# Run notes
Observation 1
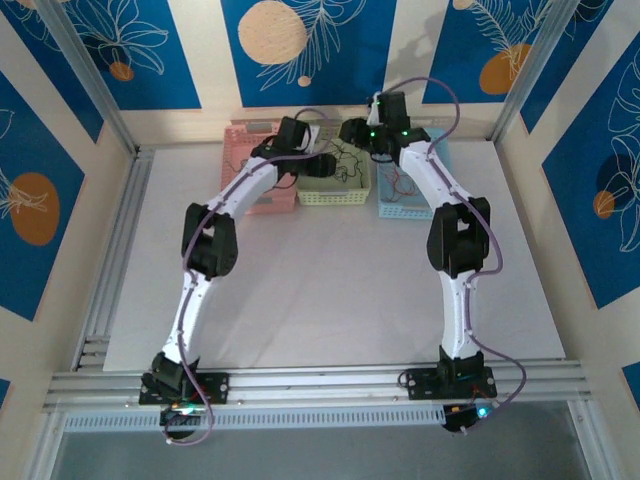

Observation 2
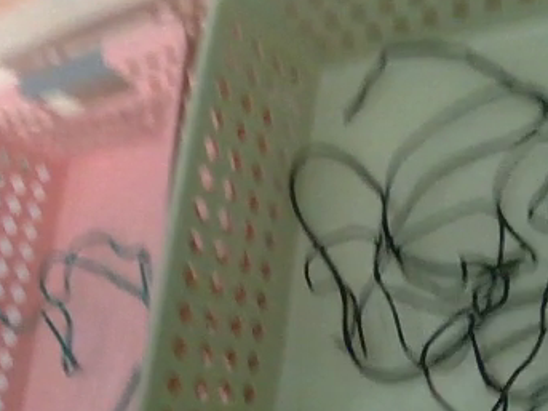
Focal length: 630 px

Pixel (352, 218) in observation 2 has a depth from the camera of 30.4 centimetres.
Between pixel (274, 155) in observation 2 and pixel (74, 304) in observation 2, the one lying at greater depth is pixel (74, 304) in observation 2.
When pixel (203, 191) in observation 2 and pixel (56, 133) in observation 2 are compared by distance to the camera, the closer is pixel (203, 191) in observation 2.
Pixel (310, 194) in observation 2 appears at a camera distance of 32.4 centimetres.
